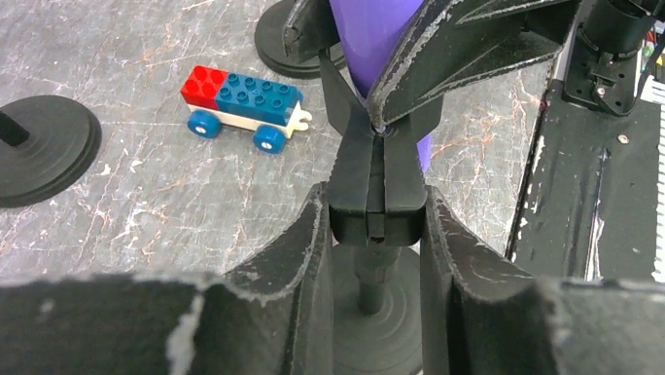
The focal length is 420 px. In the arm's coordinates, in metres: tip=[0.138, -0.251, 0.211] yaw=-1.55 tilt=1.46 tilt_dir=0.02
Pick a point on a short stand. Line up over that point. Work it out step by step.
Short stand: at (33, 136)
Where the gripper would land: (382, 195)
Gap right in the picture ≈ -0.303 m
Gap up in the picture ≈ 0.138 m
Picture right, in the arm's axes = (cos(yaw), sin(yaw)) = (cos(-1.55), sin(-1.55)) = (0.021, -1.000)
Picture up, in the arm's axes = (-sin(yaw), cos(yaw)) = (1.000, 0.021)
Move = gap right × picture right + gap up × picture up = -0.303 × (0.021, -1.000) + 0.138 × (1.000, 0.021) = (0.132, 0.306) m
Target = tip + move = (0.138, -0.251) + (0.132, 0.306) = (0.270, 0.055) m
Distance to move = √(0.132² + 0.306²) = 0.333 m
Lined up already (within 0.02 m)? 0.333 ≥ 0.02, so no
